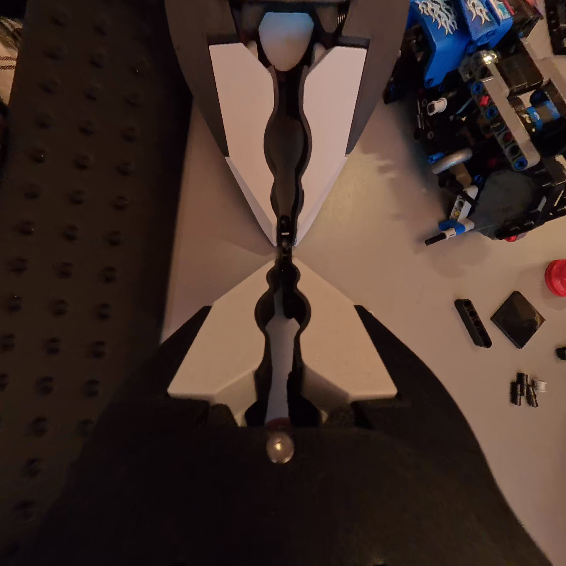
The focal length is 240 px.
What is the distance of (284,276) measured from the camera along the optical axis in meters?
0.13

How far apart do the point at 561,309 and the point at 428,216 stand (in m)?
0.13

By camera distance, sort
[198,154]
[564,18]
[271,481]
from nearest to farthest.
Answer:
[271,481] → [198,154] → [564,18]

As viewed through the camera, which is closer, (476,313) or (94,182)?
(94,182)

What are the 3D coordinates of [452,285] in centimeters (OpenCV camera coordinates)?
(13.1, 0.2, 18.4)

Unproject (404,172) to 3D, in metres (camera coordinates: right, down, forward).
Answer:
(0.095, -0.086, 0.186)

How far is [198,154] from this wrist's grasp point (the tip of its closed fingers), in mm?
99

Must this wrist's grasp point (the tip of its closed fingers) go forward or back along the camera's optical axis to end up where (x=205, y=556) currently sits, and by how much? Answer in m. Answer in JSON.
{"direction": "back", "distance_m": 0.116}

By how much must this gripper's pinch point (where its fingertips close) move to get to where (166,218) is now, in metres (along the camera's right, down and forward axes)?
(-0.077, -0.027, 0.003)

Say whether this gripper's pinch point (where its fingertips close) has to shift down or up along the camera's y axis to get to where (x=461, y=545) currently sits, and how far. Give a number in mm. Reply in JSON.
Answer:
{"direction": "down", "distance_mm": 57}

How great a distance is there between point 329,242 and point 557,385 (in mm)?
213

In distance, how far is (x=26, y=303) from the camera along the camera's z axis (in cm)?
13.3

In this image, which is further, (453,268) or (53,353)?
(453,268)

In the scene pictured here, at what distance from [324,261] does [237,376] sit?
12.3cm

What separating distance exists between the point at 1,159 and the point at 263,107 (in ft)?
0.51

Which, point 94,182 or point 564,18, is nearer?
point 94,182

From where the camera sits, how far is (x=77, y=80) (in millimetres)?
144

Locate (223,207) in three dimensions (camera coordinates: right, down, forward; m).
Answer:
(-0.043, -0.054, 0.169)

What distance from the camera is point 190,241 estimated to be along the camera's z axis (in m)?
0.17

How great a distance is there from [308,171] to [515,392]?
0.728ft

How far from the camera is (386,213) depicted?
18.2 centimetres

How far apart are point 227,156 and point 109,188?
3.11 inches

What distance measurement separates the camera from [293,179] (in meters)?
0.18

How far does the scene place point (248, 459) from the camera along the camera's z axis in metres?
0.05

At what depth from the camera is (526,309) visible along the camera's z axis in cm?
18.6

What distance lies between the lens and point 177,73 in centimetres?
15.7

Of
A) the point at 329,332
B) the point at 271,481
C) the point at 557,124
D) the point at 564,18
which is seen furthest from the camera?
the point at 564,18
